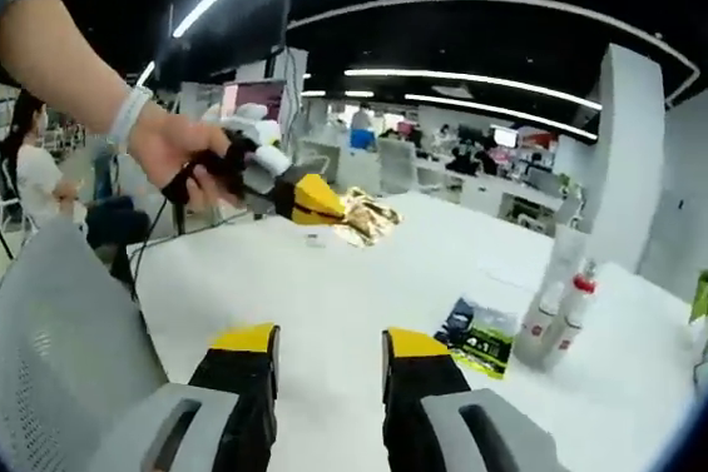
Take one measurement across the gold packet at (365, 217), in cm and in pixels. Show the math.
True size ≈ 4.4 cm
Edges: (350, 242), (376, 200)
Size in the image = √((376 − 350)² + (242 − 200)²) = 49 px
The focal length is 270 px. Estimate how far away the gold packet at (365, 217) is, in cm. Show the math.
Distance from the camera = focal length × true size ÷ size in the image = 270 × 4.4 ÷ 49 = 24.2 cm
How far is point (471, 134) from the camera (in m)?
4.701
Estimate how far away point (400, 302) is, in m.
0.385
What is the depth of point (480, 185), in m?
2.064
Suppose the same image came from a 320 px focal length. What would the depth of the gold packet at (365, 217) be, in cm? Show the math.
Distance from the camera = focal length × true size ÷ size in the image = 320 × 4.4 ÷ 49 = 28.7 cm
